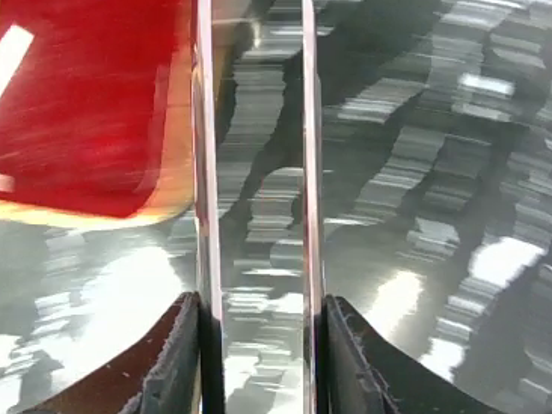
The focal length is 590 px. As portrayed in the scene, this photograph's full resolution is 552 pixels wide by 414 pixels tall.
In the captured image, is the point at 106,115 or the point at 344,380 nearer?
the point at 344,380

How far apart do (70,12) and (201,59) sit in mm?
56

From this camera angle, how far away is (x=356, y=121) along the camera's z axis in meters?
0.27

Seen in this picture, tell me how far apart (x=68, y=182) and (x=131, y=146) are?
0.03 meters

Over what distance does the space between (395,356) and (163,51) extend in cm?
19.0

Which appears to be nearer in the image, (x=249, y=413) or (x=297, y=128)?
(x=297, y=128)

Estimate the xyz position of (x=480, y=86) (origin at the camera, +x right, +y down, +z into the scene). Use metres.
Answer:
(0.093, -0.055, 0.273)

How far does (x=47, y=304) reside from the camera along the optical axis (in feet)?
0.88

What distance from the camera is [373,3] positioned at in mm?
260

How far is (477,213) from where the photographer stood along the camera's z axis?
28.4 cm

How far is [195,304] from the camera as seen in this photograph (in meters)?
0.13

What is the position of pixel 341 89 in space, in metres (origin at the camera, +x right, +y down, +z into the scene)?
(0.029, -0.052, 0.265)

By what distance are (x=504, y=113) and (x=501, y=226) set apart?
5.4cm

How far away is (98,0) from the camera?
0.803 ft

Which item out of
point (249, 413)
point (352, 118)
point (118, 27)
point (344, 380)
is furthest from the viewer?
point (249, 413)

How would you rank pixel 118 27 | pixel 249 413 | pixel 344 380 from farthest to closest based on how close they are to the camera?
pixel 249 413 → pixel 118 27 → pixel 344 380

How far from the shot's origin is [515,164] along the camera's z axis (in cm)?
28.2

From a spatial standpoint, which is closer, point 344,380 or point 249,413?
point 344,380

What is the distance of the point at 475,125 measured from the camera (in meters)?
0.28

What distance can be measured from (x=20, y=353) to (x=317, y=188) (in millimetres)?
157

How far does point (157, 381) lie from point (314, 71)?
19.7 cm

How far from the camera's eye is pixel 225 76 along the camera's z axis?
0.26 m

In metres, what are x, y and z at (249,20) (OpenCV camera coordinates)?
(-0.011, -0.080, 0.255)
